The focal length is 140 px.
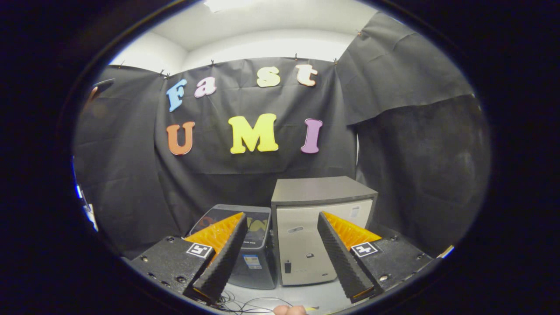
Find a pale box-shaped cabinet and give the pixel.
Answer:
(312, 236)

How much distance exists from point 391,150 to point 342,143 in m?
0.355

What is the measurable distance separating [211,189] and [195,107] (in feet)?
2.276

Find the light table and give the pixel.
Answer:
(320, 295)

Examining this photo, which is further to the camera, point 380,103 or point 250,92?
point 250,92

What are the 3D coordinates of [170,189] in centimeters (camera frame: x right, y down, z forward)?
(-93.0, 28.3, 84.1)

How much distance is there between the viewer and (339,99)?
89.2cm

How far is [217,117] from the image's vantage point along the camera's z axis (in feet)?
2.718

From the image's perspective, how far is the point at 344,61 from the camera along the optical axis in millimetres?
776

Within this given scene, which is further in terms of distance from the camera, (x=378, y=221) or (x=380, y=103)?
(x=378, y=221)

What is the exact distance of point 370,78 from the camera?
1.927ft

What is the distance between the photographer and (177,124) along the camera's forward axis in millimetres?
805

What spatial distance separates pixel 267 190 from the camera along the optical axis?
90.7cm

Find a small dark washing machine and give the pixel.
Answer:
(256, 253)

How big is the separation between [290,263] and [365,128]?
3.266 ft

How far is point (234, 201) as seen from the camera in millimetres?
898

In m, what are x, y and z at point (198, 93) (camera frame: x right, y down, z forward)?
(-0.638, -0.558, 0.793)

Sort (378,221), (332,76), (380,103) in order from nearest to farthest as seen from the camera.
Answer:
(380,103) → (378,221) → (332,76)

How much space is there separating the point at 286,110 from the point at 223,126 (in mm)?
425

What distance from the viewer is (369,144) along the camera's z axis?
0.844m
